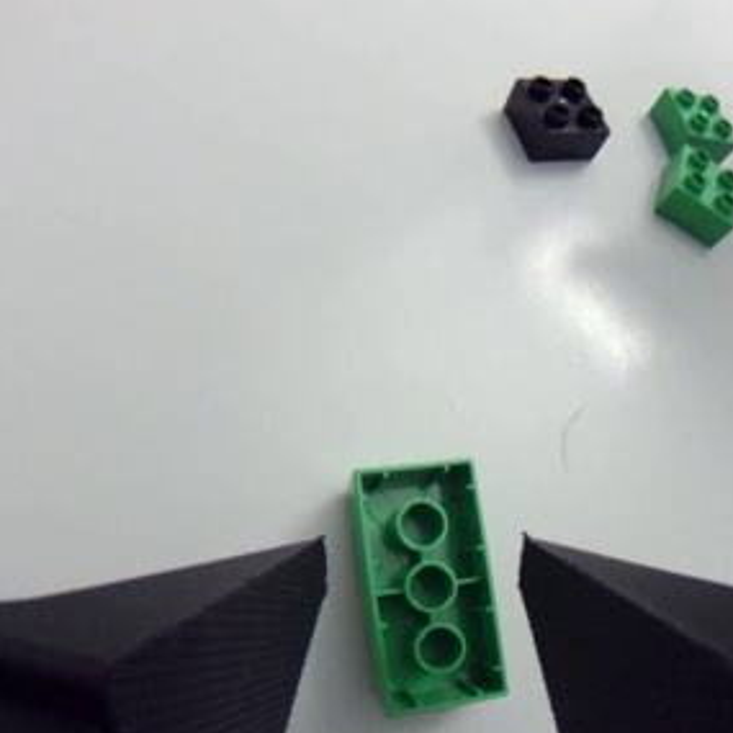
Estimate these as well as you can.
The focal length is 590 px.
> Report the depth value at the green plastic duplo brick @ <420, 528>. Answer in a sentence.
The camera is 15 cm from the green plastic duplo brick @ <420, 528>.
> the green plastic duplo brick @ <420, 528> how wide
Tell me briefly.
The green plastic duplo brick @ <420, 528>: about 3 cm.
